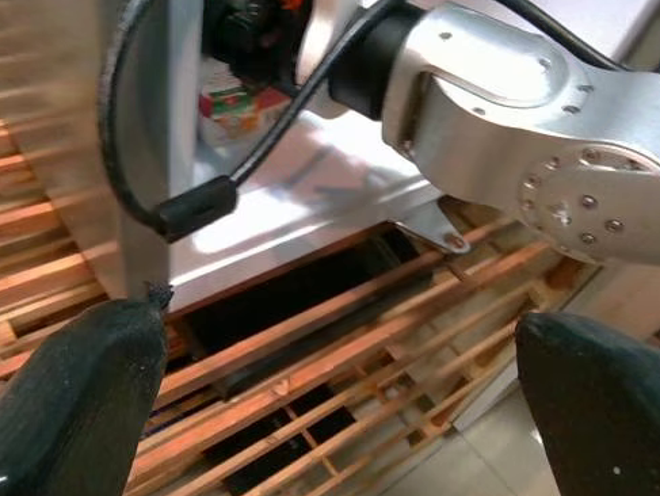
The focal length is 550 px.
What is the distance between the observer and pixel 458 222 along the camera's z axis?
0.390 m

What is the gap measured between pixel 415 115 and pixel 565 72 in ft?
0.168

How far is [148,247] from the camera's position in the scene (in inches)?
9.32

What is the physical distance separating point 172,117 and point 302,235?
13.3cm

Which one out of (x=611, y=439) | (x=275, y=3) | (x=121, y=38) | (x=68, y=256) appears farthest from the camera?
(x=68, y=256)

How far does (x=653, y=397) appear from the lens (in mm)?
69

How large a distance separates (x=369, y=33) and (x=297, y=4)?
2.7cm

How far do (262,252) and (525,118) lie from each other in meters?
0.155

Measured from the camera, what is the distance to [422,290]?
370 millimetres

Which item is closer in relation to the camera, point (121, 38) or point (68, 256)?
point (121, 38)

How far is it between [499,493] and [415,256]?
0.700 m

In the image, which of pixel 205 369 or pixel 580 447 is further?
pixel 205 369

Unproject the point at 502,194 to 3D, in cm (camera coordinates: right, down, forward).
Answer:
(6.1, -1.9, 20.0)

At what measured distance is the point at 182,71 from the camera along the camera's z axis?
0.175 m

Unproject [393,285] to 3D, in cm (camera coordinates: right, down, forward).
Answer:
(4.0, 2.4, 35.3)

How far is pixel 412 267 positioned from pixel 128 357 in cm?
29.4

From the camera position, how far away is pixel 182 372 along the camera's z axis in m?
0.272

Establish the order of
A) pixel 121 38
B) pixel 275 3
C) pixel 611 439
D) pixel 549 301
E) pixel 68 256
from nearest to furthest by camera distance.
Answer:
1. pixel 611 439
2. pixel 121 38
3. pixel 275 3
4. pixel 68 256
5. pixel 549 301

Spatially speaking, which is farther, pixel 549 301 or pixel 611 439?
pixel 549 301

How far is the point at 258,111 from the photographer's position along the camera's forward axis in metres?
0.296

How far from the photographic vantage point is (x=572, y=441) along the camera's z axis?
87 mm

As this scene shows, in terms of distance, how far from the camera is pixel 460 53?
19.1 cm

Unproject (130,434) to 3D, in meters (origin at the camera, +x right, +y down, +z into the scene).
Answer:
(-0.031, 0.029, 0.082)
